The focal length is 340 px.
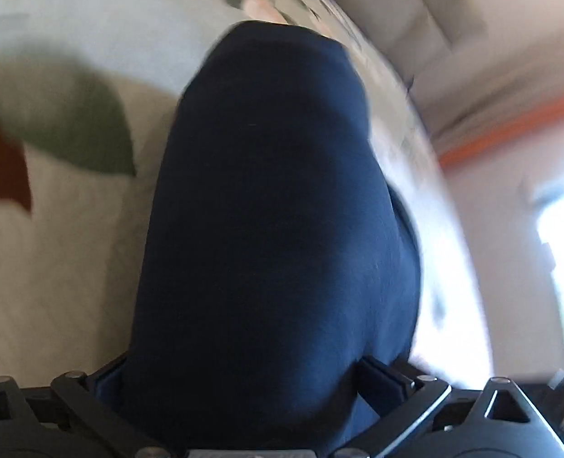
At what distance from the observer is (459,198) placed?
1.702m

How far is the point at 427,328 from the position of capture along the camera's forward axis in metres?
0.398

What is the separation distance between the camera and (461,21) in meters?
1.211

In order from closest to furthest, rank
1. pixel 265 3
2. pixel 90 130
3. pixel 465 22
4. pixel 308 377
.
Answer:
pixel 308 377 → pixel 90 130 → pixel 265 3 → pixel 465 22

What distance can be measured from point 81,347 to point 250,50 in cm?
14.9

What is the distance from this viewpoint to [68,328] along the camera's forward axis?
0.108 meters

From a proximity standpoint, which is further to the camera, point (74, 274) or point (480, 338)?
point (480, 338)

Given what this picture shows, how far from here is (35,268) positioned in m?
0.106

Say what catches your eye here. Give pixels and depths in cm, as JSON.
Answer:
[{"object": "flowered bedspread", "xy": [28, 280], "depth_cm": 10.2}]

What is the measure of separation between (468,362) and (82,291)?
667mm

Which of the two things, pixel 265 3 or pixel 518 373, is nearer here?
pixel 265 3

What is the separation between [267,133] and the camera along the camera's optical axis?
0.122 m

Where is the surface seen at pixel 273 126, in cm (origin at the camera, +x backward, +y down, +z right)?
(-12.3, -3.9, -0.3)

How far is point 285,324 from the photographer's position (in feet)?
0.311

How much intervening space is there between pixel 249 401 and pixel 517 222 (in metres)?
1.872

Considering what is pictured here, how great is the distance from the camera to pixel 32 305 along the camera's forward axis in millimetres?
100

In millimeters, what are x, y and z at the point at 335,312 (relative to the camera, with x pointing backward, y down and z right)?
(-103, 26, 17)

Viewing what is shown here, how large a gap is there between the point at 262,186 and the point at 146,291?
0.173 feet
